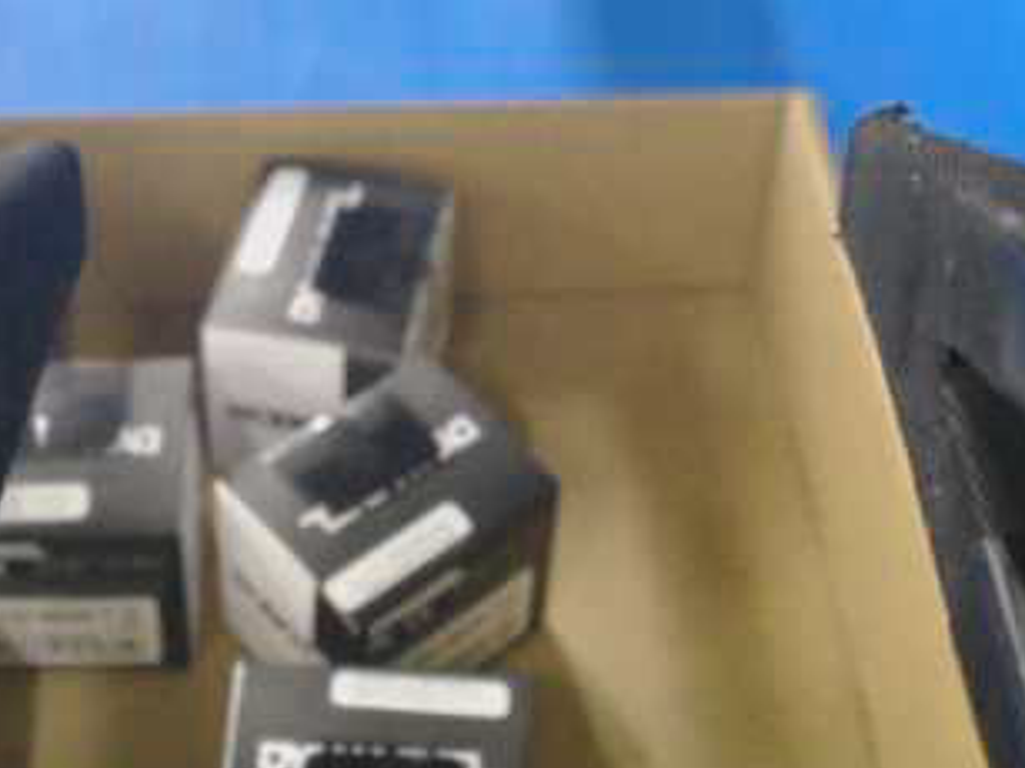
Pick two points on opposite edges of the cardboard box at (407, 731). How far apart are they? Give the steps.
True size ≈ 5.8 cm
Edges: (228, 731), (529, 731)
Size in pixels = 529 - 228 = 301 px
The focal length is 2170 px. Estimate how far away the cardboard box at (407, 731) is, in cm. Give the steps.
Depth = focal length · true size / size in pixels = 2170 · 5.8 / 301 = 41.8 cm
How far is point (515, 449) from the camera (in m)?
0.47
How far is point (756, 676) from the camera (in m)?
0.49
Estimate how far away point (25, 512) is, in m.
0.45
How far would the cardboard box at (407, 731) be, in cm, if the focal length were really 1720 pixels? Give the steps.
Depth = focal length · true size / size in pixels = 1720 · 5.8 / 301 = 33.1 cm
